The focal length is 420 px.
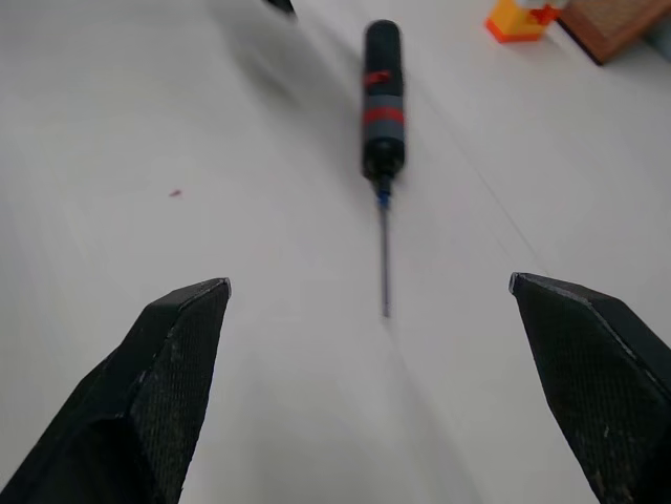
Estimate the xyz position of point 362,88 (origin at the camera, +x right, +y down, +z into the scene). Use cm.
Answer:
(2.5, -12.8, 32.3)

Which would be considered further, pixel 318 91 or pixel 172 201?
pixel 318 91

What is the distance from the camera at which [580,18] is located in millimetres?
483

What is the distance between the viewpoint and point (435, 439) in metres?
0.214

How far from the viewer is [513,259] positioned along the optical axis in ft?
0.973

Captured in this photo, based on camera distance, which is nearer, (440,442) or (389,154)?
(440,442)

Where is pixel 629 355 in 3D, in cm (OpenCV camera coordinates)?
(4.6, 1.6, 6.3)

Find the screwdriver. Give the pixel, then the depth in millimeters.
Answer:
(382,99), 303 millimeters

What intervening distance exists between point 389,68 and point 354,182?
3.95 inches

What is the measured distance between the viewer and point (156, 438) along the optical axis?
0.062 metres

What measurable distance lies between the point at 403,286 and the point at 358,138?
4.77 inches

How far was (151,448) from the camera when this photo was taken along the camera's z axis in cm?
6.1

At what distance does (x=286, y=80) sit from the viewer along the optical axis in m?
0.320

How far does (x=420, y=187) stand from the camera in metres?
0.305

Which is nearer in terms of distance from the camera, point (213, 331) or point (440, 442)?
point (213, 331)

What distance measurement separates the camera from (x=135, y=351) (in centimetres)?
6.4

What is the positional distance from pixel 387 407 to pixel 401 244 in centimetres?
10.7
